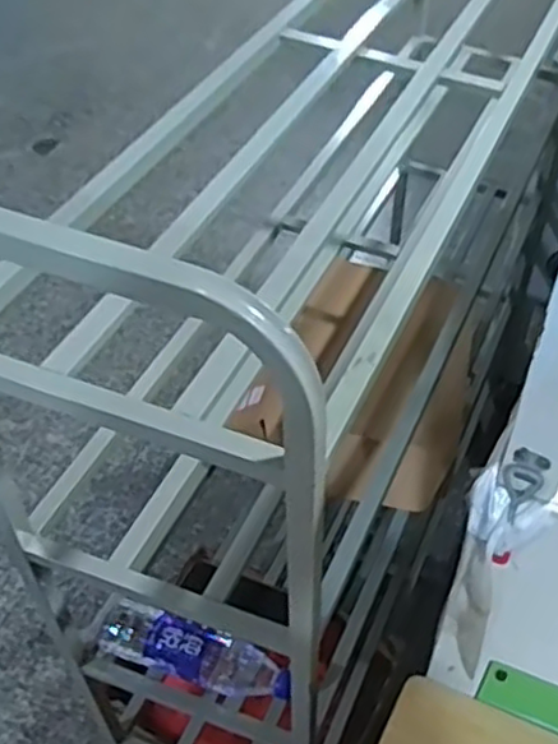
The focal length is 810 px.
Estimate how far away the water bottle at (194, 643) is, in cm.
91.3
